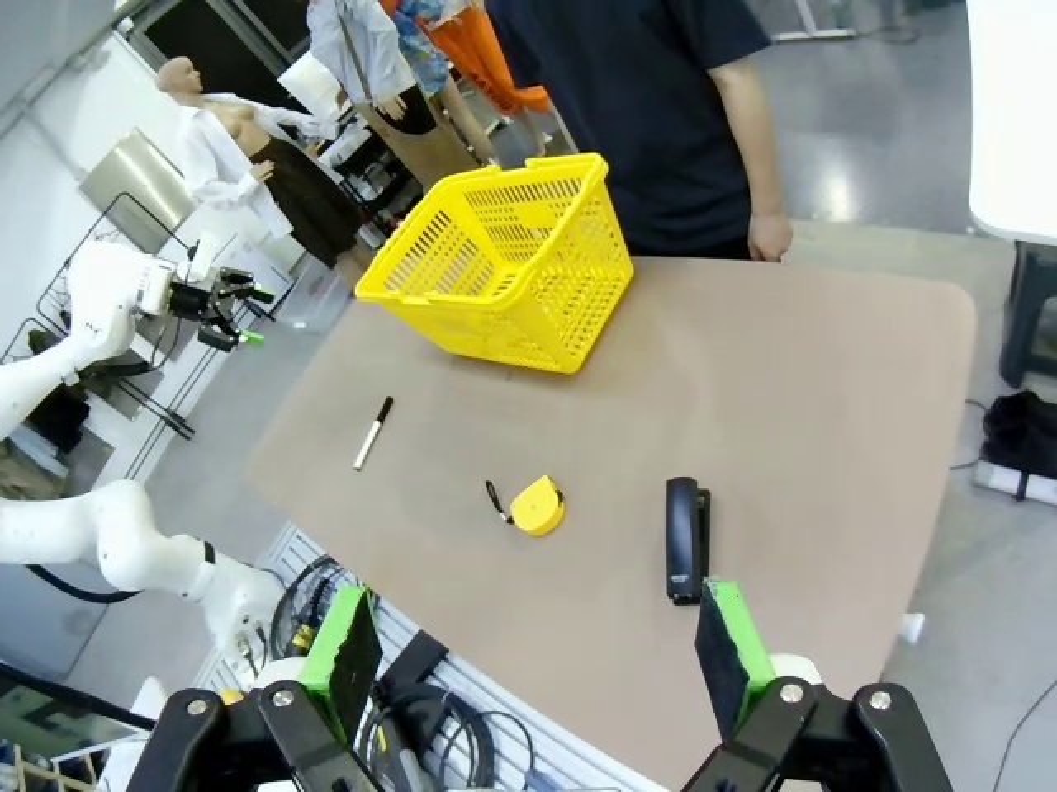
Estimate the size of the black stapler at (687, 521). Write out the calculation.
True span ≈ 11.8 cm
Opposite edges: (687, 477), (687, 603)
Span in pixels = 603 - 477 = 126 px
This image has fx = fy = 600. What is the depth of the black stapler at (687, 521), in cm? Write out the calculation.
Depth = focal length × true span / span in pixels = 600 × 11.8 / 126 = 56.2 cm
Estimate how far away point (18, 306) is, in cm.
304.1
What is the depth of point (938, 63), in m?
2.04
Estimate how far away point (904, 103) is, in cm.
203.3
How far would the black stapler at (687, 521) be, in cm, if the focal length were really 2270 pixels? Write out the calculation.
Depth = focal length × true span / span in pixels = 2270 × 11.8 / 126 = 212.6 cm
